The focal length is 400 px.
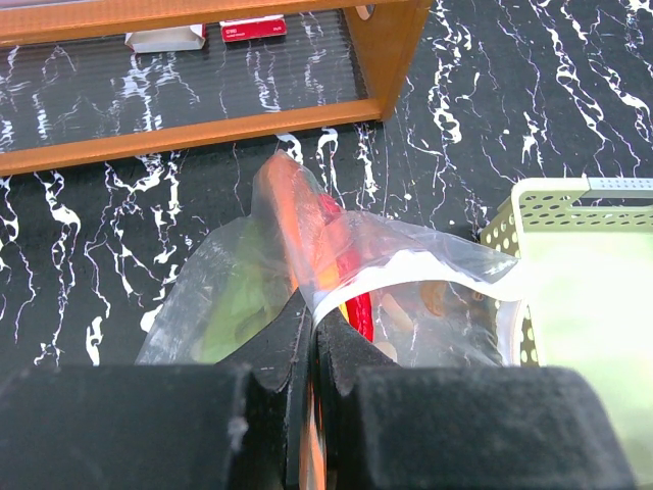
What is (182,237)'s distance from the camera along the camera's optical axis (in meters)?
0.368

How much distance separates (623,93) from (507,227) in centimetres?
28.0

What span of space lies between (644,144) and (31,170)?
0.617 meters

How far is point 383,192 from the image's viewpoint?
0.392m

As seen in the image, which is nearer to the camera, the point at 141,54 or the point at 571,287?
the point at 571,287

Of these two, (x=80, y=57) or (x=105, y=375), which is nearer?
(x=105, y=375)

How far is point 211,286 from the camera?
34.3cm

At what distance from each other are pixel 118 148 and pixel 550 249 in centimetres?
41.6

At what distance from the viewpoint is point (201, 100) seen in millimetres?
412

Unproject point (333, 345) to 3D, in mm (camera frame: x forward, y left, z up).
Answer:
(90, -3, -22)

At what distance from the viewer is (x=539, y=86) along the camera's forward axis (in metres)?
0.441

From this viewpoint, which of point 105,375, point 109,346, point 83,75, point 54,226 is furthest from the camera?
point 83,75

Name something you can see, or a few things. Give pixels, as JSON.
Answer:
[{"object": "zip-top bag", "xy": [429, 272]}]

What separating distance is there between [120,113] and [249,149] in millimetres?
137

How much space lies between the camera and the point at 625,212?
13.78 inches

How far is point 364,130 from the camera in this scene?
0.413m

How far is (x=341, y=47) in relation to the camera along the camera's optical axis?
0.443 meters

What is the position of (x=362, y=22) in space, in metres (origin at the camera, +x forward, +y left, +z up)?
(0.399, -0.044, 0.226)
